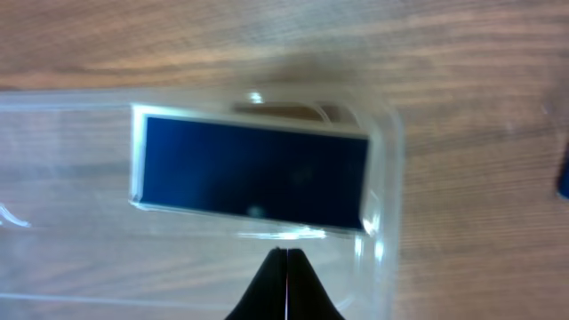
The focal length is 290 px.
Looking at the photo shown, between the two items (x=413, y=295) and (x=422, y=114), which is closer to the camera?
(x=422, y=114)

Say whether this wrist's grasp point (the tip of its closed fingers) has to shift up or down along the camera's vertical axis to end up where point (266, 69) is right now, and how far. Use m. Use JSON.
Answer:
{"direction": "up", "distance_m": 0.094}

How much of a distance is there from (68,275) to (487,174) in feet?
1.18

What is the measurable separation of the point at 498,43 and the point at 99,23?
0.26 metres

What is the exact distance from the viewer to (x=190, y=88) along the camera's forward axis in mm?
199

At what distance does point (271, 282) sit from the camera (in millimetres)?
69

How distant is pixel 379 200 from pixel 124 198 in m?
0.20

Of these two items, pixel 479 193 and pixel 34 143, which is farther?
pixel 34 143

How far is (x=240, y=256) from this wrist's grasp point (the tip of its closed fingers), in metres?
0.15

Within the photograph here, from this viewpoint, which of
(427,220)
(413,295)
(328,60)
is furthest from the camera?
(413,295)

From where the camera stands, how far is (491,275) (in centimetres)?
22.1

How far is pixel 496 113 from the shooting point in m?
0.18

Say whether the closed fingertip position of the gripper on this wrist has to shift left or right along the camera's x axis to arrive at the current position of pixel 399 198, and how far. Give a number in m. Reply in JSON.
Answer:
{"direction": "right", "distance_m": 0.086}

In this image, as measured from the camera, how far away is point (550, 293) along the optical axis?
0.723 feet

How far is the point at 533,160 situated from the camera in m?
0.19

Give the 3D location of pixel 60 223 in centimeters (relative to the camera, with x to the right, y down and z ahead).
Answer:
(-19.3, 5.6, 24.8)

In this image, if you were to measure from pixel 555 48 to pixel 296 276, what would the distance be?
0.684 ft

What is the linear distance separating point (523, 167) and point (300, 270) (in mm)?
198

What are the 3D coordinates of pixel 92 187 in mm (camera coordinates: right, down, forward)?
(-154, 23, 233)

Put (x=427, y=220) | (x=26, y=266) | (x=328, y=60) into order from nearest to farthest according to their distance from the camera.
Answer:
(x=328, y=60) → (x=427, y=220) → (x=26, y=266)

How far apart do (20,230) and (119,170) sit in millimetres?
123

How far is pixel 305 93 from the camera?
0.633 feet

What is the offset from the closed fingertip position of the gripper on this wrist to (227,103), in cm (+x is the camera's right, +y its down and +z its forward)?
(-3.8, -7.3, 10.5)

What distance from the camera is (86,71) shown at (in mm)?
203

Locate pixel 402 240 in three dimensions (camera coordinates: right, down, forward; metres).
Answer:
(0.092, 0.062, 0.219)

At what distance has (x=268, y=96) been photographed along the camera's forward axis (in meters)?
0.20

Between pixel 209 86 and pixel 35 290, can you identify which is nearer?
pixel 209 86
